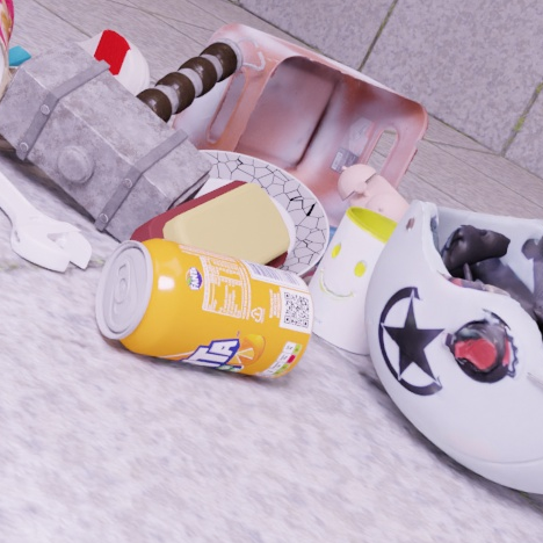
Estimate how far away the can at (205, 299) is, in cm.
74.4
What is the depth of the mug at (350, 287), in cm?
93.8
